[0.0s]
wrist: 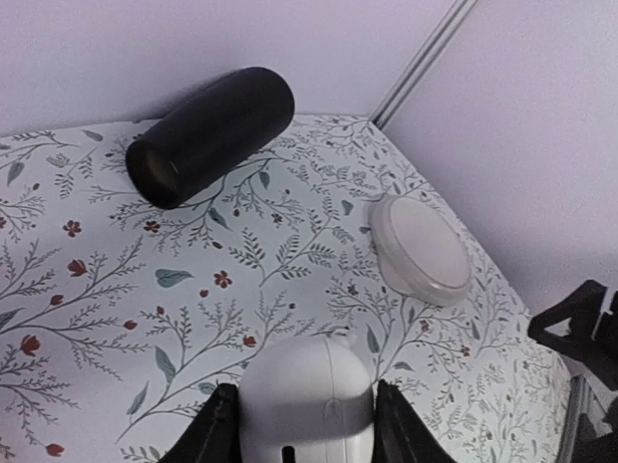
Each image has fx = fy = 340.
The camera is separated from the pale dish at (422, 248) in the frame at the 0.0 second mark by 42.9 centimeters.
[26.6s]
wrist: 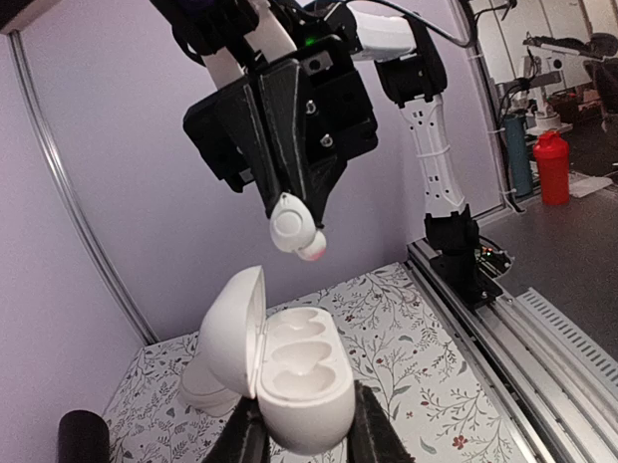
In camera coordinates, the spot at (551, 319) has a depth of 40.4 centimeters.
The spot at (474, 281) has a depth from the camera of 55.8 centimeters.
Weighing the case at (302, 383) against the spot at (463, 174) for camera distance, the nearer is the case at (302, 383).
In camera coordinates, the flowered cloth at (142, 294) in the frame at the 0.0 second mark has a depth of 24.5 centimeters.
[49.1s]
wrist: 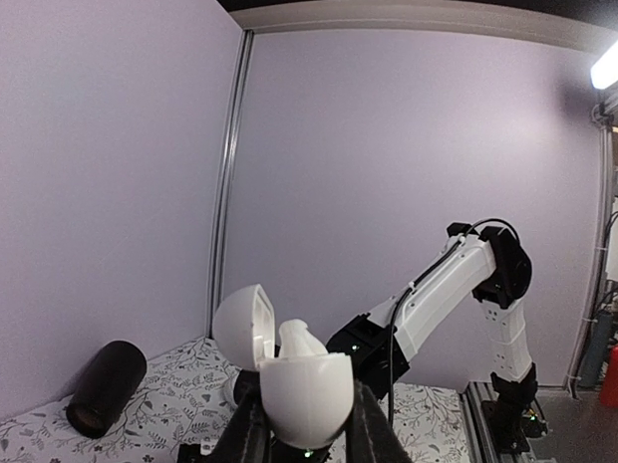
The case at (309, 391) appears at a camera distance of 7.3 centimeters.
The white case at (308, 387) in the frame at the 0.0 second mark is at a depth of 8.5 centimeters.
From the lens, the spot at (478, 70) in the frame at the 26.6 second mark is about 65.3 centimeters away.
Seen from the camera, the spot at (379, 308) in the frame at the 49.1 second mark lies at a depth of 37.3 centimeters.
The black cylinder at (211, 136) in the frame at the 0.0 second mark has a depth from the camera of 29.6 centimeters.
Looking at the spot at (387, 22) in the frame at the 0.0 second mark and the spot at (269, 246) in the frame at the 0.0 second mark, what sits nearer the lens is the spot at (269, 246) in the frame at the 0.0 second mark.
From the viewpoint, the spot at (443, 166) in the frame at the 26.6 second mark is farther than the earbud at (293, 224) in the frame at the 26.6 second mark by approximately 37.5 centimeters.
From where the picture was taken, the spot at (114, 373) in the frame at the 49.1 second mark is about 48.0 centimeters away.
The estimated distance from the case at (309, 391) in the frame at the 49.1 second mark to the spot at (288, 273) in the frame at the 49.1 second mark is 83.1 centimeters.
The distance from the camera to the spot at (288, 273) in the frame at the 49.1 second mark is 89.9 centimeters.
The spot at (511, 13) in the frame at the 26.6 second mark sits 60.1 centimeters from the camera.
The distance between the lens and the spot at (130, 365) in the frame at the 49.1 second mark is 52.9 centimeters.
